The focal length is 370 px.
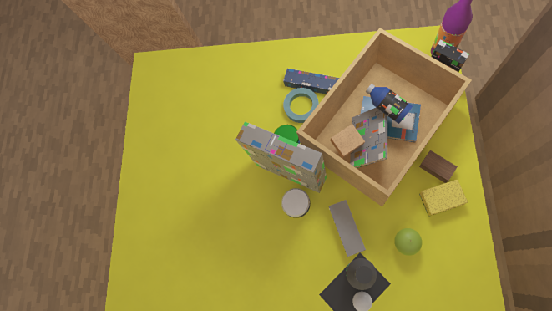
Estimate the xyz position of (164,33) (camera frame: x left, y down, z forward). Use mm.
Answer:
(550, -602, 1889)

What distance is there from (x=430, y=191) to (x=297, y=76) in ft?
1.801

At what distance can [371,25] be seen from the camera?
199.7cm

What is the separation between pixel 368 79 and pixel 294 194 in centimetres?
45.7

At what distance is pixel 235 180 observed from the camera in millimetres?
1189

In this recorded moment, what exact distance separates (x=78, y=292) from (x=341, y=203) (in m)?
1.456

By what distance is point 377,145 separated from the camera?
3.411ft

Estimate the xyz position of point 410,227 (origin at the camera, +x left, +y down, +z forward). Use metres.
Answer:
(-0.391, 0.210, 1.055)

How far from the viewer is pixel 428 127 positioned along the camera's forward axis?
3.696 feet

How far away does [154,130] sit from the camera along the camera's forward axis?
129.0 cm

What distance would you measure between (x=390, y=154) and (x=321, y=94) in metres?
0.302

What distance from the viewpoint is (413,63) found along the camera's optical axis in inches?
42.47

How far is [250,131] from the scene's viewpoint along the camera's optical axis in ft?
3.105

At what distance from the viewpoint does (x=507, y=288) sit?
1523 millimetres

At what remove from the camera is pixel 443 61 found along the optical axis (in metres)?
1.029

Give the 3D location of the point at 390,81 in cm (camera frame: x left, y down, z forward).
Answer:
(-37.6, -24.3, 119.2)

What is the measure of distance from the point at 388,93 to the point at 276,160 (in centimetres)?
37.3
